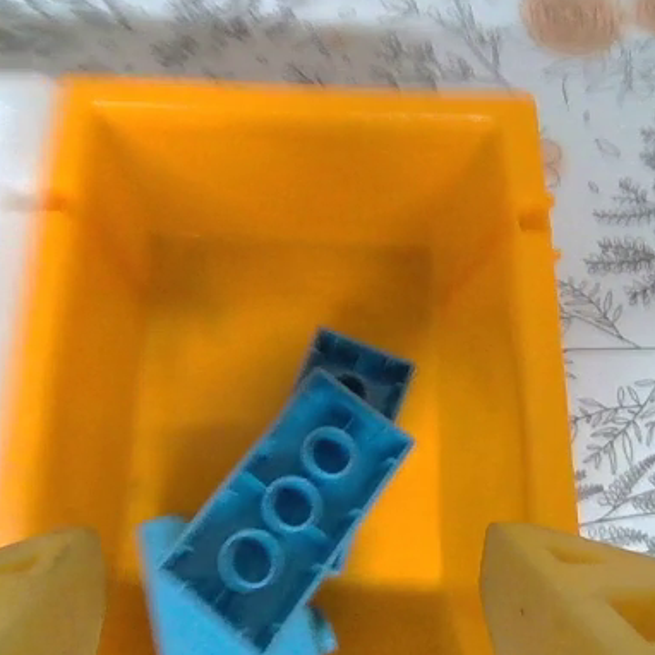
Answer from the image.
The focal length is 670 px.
I want a half-size crop that includes the part of the orange-yellow bin seen at (223, 218). Which half do I discard, right or left? -> right
If the orange-yellow bin seen at (223, 218) is the target, which direction of camera turn would correct the aim, right or left? -> left
